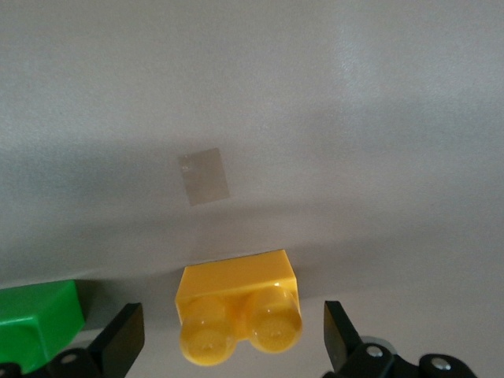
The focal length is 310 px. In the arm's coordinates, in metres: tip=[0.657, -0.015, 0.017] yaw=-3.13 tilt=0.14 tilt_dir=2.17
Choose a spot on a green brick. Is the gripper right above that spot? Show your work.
Green brick: at (41, 315)
Going straight down, the gripper lands at: (235, 307)
Offset right in the picture ≈ -0.097 m
Offset up in the picture ≈ 0.004 m
Picture right, in the arm's axes = (cos(yaw), sin(yaw)) = (cos(-3.13), sin(-3.13)) = (-1.000, -0.012)
Picture up, in the arm's axes = (-sin(yaw), cos(yaw)) = (0.012, -1.000)
Move = offset right * picture right + offset up * picture up = -0.097 * (-1.000, -0.012) + 0.004 * (0.012, -1.000) = (0.097, -0.003) m
Goal = tip + move = (0.657, -0.015) + (0.097, -0.003) = (0.754, -0.018) m
Length of the move = sqrt(0.097^2 + (-0.003)^2) = 0.097 m
Lined up (within 0.02 m)? 0.097 >= 0.02, so no
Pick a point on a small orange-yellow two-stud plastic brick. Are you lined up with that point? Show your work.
Small orange-yellow two-stud plastic brick: at (231, 301)
Going straight down, the gripper lands at: (235, 307)
Offset right in the picture ≈ -0.001 m
Offset up in the picture ≈ 0.006 m
Picture right, in the arm's axes = (cos(yaw), sin(yaw)) = (cos(-3.13), sin(-3.13)) = (-1.000, -0.012)
Picture up, in the arm's axes = (-sin(yaw), cos(yaw)) = (0.012, -1.000)
Move = offset right * picture right + offset up * picture up = -0.001 * (-1.000, -0.012) + 0.006 * (0.012, -1.000) = (0.001, -0.006) m
Goal = tip + move = (0.657, -0.015) + (0.001, -0.006) = (0.658, -0.021) m
Length of the move = sqrt(0.001^2 + (-0.006)^2) = 0.006 m
Lined up (within 0.02 m)? 0.006 < 0.02, so yes
